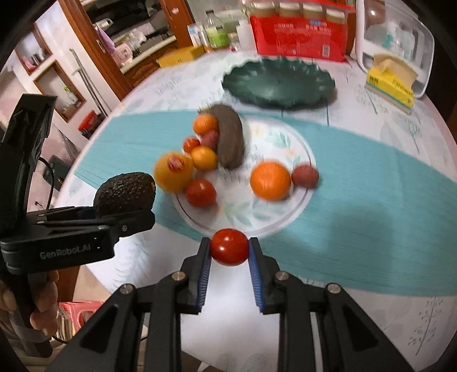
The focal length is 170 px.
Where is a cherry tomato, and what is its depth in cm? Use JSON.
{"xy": [229, 247], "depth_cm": 10.6}
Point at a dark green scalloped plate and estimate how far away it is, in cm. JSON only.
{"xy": [283, 83], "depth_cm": 29.6}
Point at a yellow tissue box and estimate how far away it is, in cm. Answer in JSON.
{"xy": [189, 53], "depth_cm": 47.9}
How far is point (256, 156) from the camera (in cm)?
23.2
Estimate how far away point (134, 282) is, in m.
0.19
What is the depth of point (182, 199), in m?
0.23
